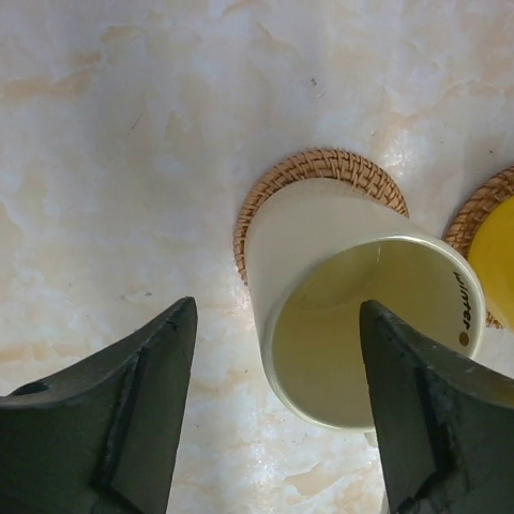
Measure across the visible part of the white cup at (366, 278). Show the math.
Real size ≈ 6.7 cm
Edge pixels: (262, 357), (427, 234)
Apparent size = √((427 - 262)² + (357 - 234)²) = 206 px
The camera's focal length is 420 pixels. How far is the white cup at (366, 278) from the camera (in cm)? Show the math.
Depth = focal length × real size / apparent size = 420 × 6.7 / 206 = 13.7 cm
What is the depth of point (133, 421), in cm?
8.7
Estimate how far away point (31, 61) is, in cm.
18.8
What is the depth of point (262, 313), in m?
0.14
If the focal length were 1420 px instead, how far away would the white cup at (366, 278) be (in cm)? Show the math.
Depth = focal length × real size / apparent size = 1420 × 6.7 / 206 = 46.2 cm
